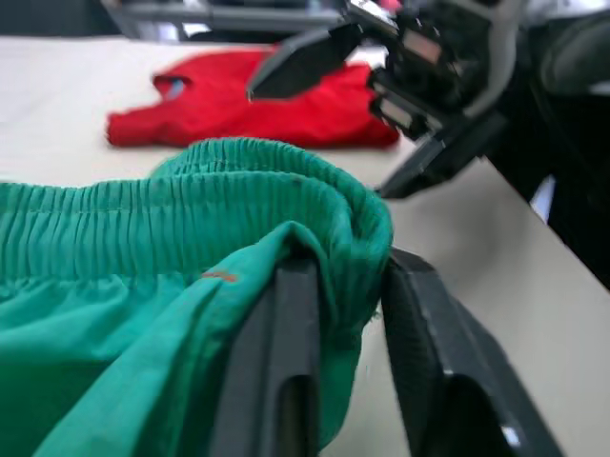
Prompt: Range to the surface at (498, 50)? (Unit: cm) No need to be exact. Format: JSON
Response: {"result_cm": 16}

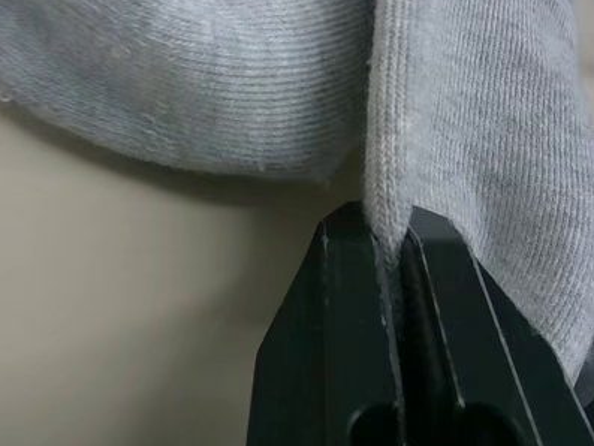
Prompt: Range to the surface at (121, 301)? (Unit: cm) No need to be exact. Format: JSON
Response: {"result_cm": 9}

